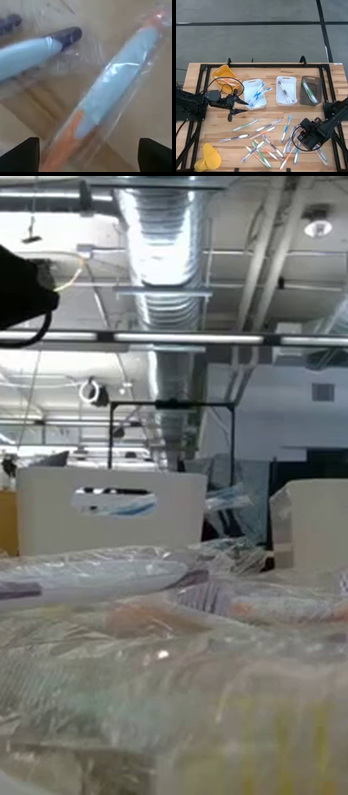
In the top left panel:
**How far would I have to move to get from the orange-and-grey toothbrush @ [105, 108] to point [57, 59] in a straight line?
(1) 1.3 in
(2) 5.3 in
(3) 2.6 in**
1

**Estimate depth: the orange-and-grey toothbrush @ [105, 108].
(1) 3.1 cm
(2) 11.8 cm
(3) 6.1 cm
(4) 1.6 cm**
2

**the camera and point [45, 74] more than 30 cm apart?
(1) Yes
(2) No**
2

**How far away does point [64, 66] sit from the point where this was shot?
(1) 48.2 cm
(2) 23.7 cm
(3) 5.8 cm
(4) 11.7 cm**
4

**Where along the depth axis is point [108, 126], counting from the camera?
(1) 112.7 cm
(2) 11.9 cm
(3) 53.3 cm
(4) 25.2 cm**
2

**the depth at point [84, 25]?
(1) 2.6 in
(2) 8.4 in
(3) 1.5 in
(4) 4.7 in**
4

